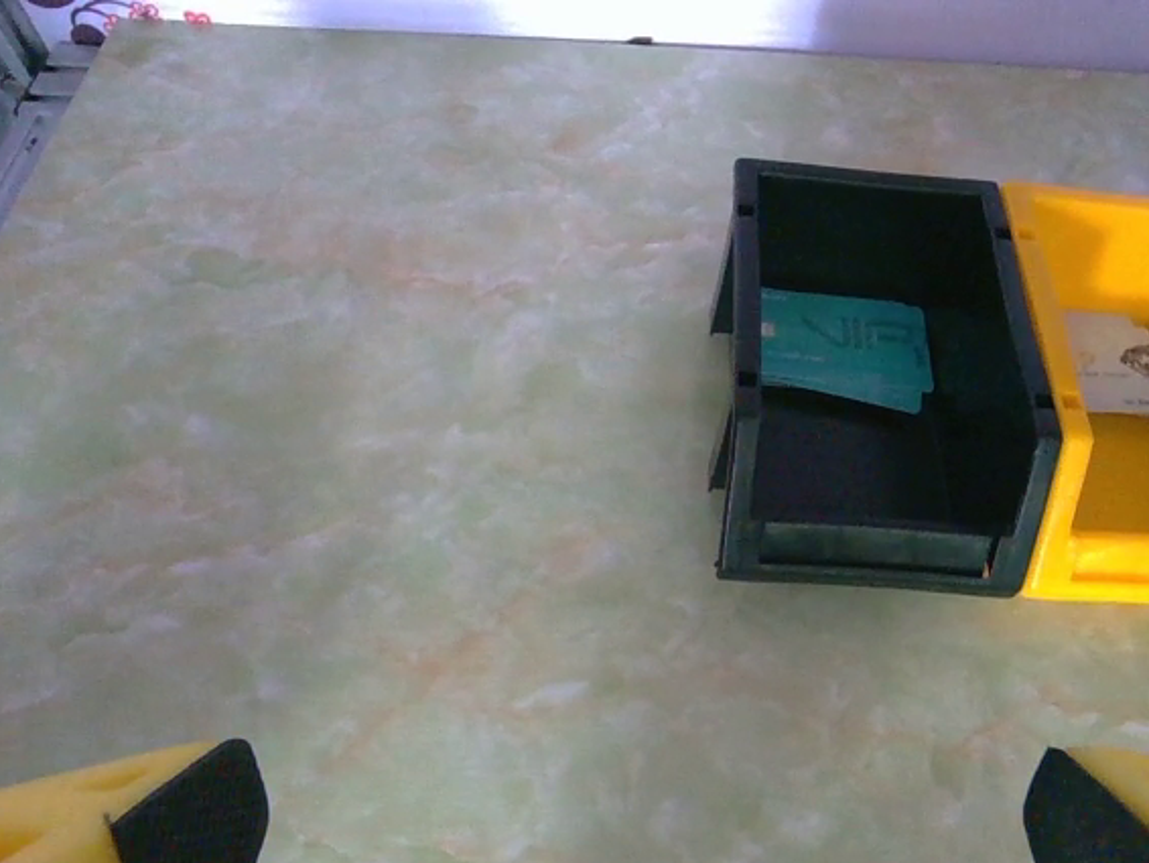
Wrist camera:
Query: Give an estimate of the distance between the black plastic bin located at (847, 492) and the teal card located at (843, 346). Answer in a sentence.
Result: As the crow flies, the black plastic bin located at (847, 492) to the teal card located at (843, 346) is 78 mm.
Query: For my lab report, what is the width of the black plastic bin? Answer in a sentence.
Result: For the black plastic bin, the width is 120 mm.
